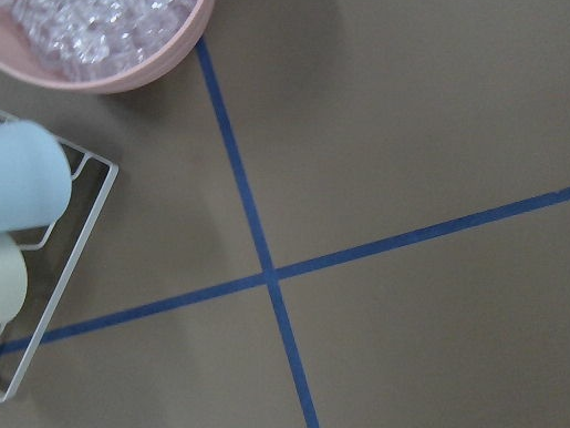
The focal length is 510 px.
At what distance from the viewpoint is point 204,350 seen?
423 mm

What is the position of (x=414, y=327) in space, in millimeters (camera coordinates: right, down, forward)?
(103, 91, 412)

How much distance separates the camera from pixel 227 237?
428 mm

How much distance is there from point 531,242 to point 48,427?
42.8cm

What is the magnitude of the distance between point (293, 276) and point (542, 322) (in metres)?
0.197

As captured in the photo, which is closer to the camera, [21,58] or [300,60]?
[21,58]

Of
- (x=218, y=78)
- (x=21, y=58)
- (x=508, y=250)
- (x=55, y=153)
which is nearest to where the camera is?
(x=55, y=153)

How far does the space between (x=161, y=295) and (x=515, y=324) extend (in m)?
0.286

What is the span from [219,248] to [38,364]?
0.616 feet

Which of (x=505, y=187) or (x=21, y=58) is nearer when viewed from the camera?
(x=21, y=58)

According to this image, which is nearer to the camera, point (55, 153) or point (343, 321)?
point (55, 153)

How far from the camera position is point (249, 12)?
0.439 m

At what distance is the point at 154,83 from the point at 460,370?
1.131 feet

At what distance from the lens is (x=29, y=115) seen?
0.448 meters

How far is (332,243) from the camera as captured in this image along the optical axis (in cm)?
42.1

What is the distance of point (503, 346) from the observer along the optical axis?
40.6cm

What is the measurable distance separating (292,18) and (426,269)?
0.234 metres

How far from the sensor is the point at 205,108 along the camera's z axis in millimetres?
437

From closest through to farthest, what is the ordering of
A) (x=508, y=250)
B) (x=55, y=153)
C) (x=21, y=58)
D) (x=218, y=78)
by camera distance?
(x=55, y=153) < (x=21, y=58) < (x=508, y=250) < (x=218, y=78)

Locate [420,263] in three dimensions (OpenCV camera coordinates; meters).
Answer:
(0.108, 0.040, 0.415)

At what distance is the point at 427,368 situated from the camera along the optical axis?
0.409 metres

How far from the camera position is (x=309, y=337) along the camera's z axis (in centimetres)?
41.7

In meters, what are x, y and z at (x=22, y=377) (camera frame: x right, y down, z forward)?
(-0.227, 0.141, 0.432)
